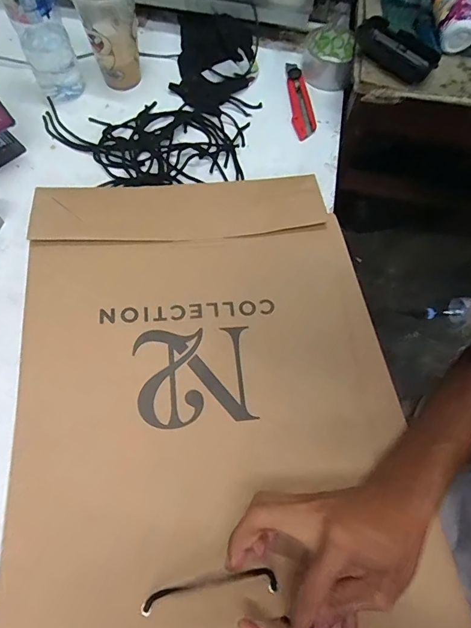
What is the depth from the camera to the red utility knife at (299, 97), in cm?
62.8
